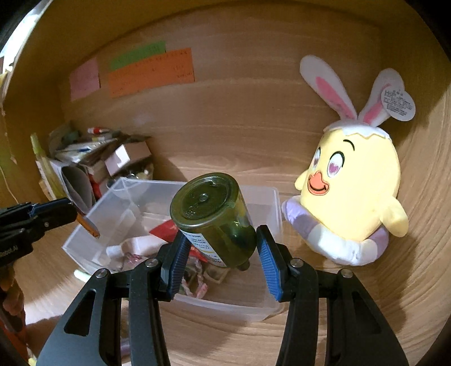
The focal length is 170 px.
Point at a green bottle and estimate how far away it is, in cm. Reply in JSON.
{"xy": [214, 214], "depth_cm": 7.9}
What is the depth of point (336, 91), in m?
0.17
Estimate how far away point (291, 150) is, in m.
0.28
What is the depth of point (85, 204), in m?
0.29
